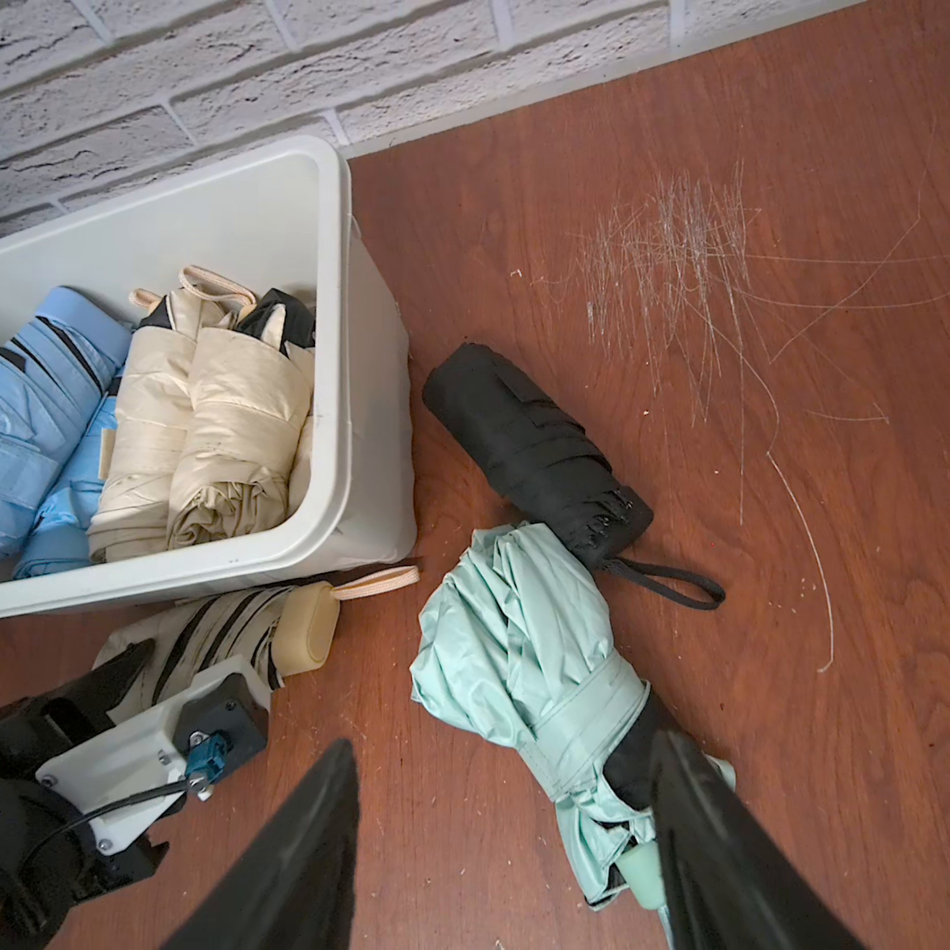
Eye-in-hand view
> Is the end effector positioned to the right of the cream umbrella at (225, 628)?
Yes.
> The cream umbrella at (225, 628) needs to end up where the storage box at (108, 585) is; how far left/right, up/down and forward/back should it go by the camera's axes? (Unit: cm)
Left by 0.1 centimeters; up by 4.3 centimeters; back by 9.2 centimeters.
